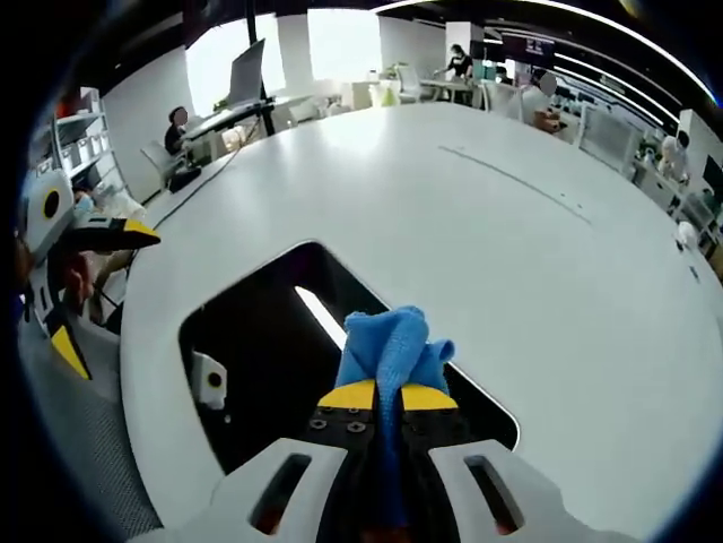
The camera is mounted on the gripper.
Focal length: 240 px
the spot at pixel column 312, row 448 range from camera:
5.6 centimeters.
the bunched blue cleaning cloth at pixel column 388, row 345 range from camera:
11.5 centimeters.
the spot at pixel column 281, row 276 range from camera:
18.7 centimeters.
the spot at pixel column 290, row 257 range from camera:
20.1 centimeters.
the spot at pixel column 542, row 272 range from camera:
18.0 centimeters.
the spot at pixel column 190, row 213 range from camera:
30.2 centimeters.
